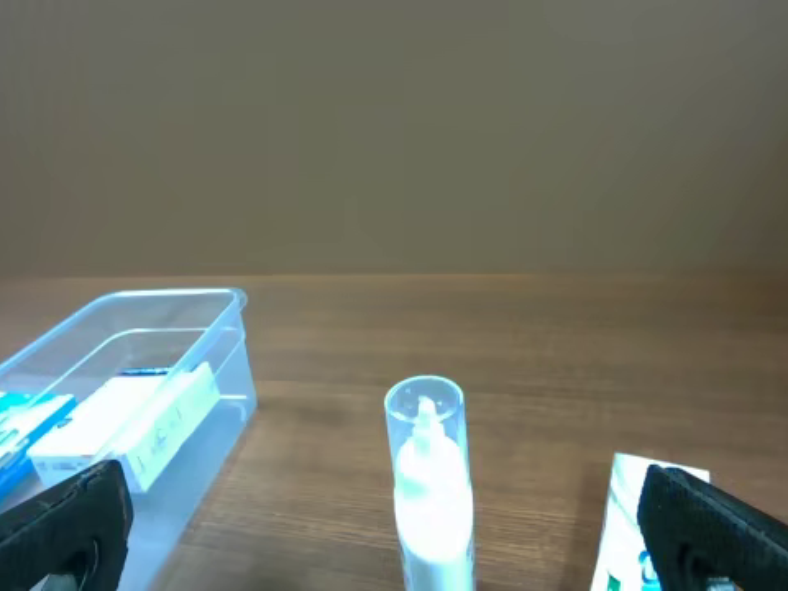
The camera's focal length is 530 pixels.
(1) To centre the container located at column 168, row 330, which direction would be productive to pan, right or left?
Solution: Left.
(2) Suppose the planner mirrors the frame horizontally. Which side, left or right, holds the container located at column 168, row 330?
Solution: Right.
